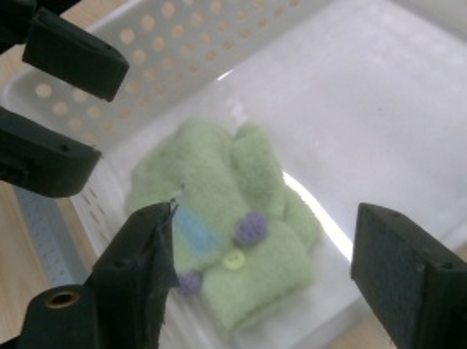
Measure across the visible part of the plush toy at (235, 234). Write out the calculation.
True size ≈ 10.0 cm
Opposite edges: (173, 134), (277, 300)
Size in the image = √((277 - 173)² + (300 - 134)²) = 196 px
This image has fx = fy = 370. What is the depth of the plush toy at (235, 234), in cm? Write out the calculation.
Depth = focal length × true size / size in the image = 370 × 10.0 / 196 = 18.9 cm
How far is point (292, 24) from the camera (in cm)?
28.8
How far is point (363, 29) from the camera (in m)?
0.27
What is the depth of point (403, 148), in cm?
22.6
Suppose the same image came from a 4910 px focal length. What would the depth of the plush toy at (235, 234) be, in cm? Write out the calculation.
Depth = focal length × true size / size in the image = 4910 × 10.0 / 196 = 250.5 cm
